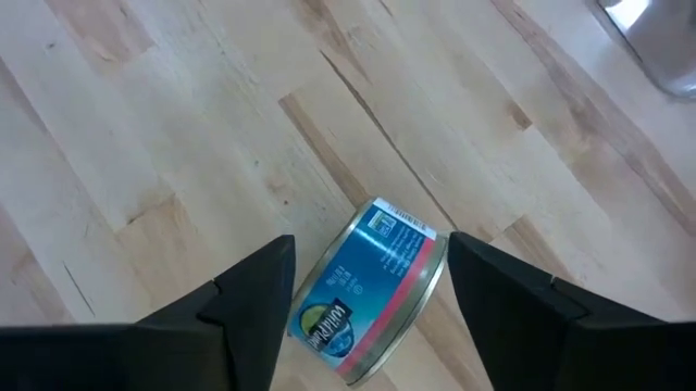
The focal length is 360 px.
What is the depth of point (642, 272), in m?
0.226
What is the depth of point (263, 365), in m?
0.079
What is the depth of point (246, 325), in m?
0.068
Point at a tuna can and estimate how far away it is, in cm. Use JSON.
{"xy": [368, 287], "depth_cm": 14.1}
